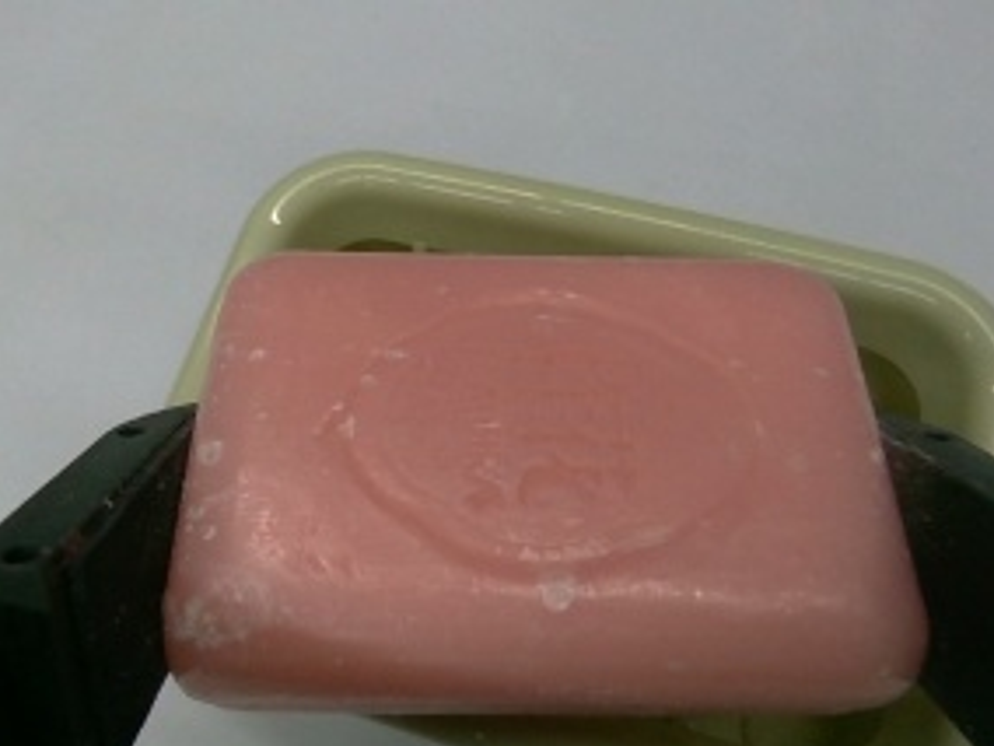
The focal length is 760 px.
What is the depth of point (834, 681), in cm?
7.0
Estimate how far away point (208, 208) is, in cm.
16.7
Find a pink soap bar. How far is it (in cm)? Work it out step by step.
Position in the image: (537, 502)
Edge pixels: (185, 479), (889, 491)
Size in pixels = √((889 − 185)² + (491 − 479)²) = 704 px
Actual size ≈ 7.2 cm
Distance from the camera = focal length × actual size ÷ size in pixels = 760 × 7.2 ÷ 704 = 7.8 cm
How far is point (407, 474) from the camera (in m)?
0.076
